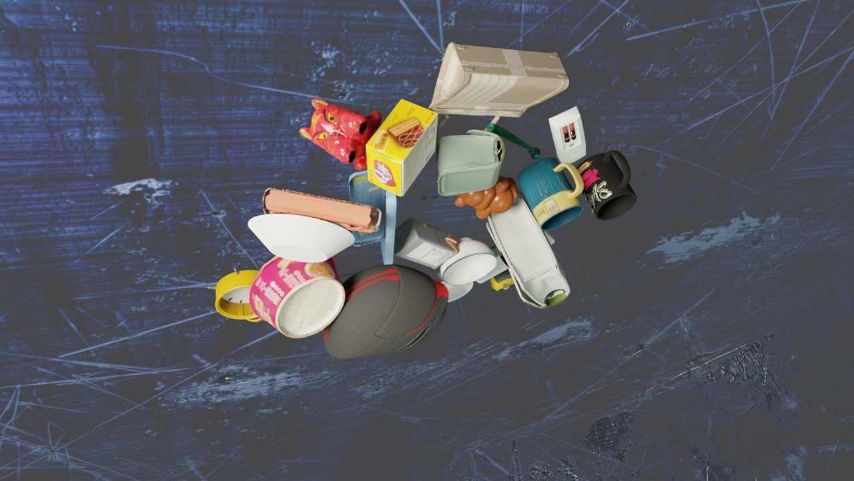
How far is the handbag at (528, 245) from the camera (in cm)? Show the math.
Edges: (506, 211), (552, 306)
Real span ≈ 20.3 cm
Span in pixels = √((552 - 506)² + (306 - 211)²) = 106 px
Focal length ≈ 610 px
Depth = focal length · real span / span in pixels = 610 · 20.3 / 106 = 116.8 cm
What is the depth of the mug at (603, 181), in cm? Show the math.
Edges: (599, 153), (615, 218)
Real span ≈ 12.4 cm
Span in pixels = √((615 - 599)² + (218 - 153)²) = 67 px
Depth = focal length · real span / span in pixels = 610 · 12.4 / 67 = 112.9 cm
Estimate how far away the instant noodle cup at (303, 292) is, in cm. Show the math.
Edges: (249, 297), (345, 297)
Real span ≈ 17.6 cm
Span in pixels = 345 - 249 = 96 px
Depth = focal length · real span / span in pixels = 610 · 17.6 / 96 = 111.8 cm
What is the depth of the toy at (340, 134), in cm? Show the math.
Edges: (311, 100), (381, 124)
Real span ≈ 10.5 cm
Span in pixels = √((381 - 311)² + (124 - 100)²) = 74 px
Depth = focal length · real span / span in pixels = 610 · 10.5 / 74 = 86.6 cm
